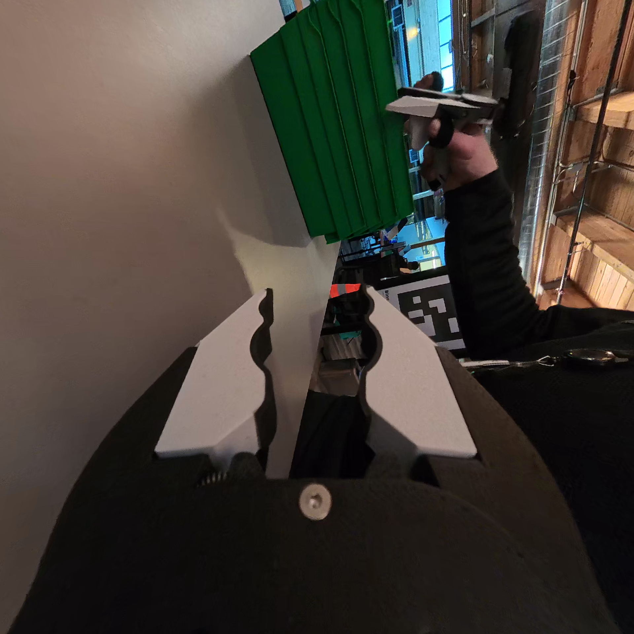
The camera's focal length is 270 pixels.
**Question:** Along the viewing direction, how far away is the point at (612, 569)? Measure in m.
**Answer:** About 0.184 meters

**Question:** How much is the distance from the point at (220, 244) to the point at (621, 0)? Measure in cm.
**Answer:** About 469.0 centimeters

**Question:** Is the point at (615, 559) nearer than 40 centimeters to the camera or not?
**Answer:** Yes

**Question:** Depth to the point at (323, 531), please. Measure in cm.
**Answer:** About 4.5 centimeters

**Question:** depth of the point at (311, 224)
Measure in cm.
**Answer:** About 47.4 centimeters

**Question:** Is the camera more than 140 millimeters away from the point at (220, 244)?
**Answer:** Yes

